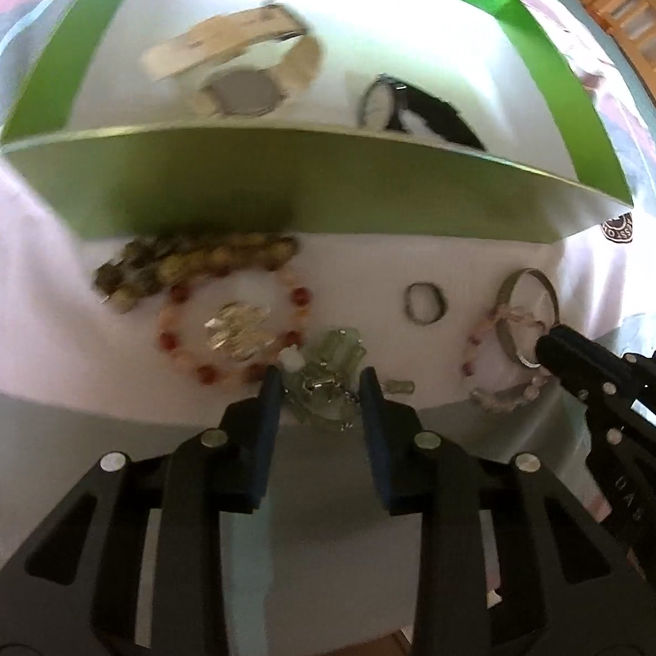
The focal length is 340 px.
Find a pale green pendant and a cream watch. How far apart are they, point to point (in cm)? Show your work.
Pale green pendant: pixel (327, 381), depth ≈ 12.6 cm
Cream watch: pixel (245, 94), depth ≈ 12.9 cm
Offset in the image plane ≈ 12.6 cm
Depth offset = 12.9 - 12.6 = 0.3 cm
Distance = √(offset in the image plane² + depth offset²) = √(12.6² + 0.3²) = 12.6 cm
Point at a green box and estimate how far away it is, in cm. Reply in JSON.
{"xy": [318, 182], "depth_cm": 9.7}
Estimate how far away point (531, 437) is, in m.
0.157
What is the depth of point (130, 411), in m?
0.109
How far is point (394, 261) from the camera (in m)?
0.151
